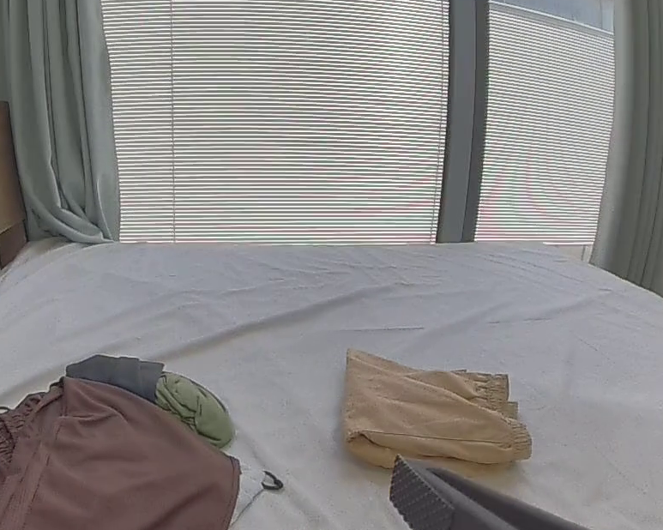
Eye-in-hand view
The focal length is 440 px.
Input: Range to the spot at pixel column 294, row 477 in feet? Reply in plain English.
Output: I'd say 1.7 ft.
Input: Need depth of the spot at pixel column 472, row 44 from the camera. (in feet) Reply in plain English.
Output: About 5.3 ft from the camera.
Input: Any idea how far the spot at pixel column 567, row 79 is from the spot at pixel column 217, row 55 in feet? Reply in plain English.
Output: About 4.7 ft.
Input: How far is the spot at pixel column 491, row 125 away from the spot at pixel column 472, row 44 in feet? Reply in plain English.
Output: roughly 1.0 ft
